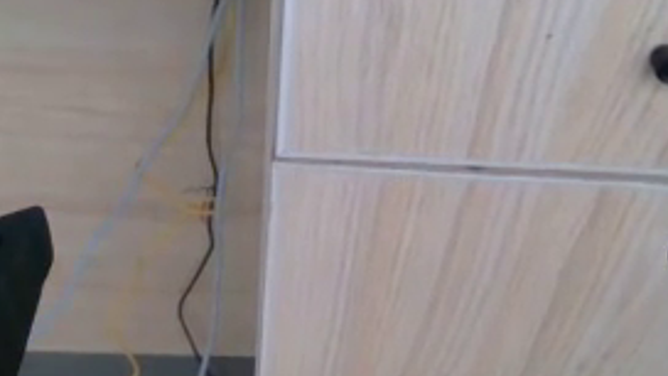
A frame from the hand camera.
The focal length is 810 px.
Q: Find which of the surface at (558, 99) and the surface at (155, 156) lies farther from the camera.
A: The surface at (155, 156).
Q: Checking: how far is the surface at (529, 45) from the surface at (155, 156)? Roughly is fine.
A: 72 cm.
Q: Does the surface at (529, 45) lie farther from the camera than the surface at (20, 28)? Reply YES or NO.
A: NO.
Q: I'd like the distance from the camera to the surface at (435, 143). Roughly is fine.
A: 39 cm.
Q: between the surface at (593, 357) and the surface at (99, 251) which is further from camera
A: The surface at (99, 251).
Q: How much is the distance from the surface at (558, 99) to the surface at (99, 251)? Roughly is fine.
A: 86 cm.
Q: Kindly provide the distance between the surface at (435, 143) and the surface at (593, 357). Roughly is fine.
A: 20 cm.
